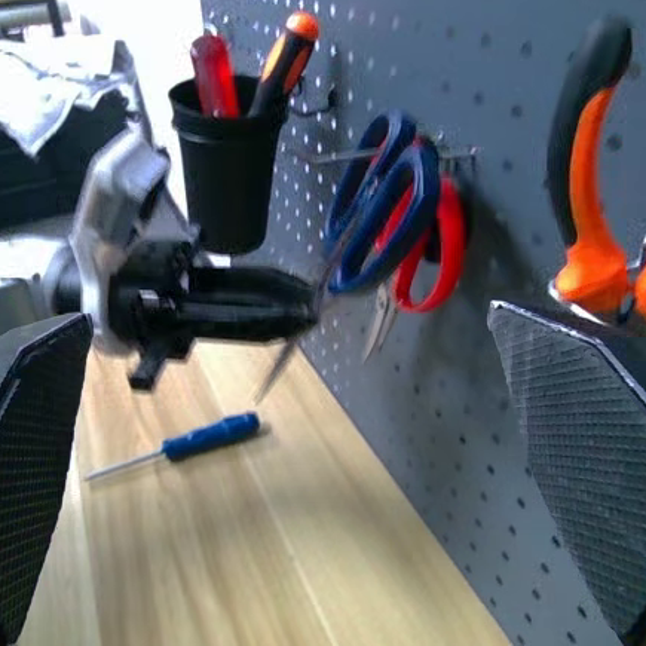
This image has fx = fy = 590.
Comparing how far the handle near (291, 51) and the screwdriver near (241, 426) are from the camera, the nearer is the handle.
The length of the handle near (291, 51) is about 7 cm.
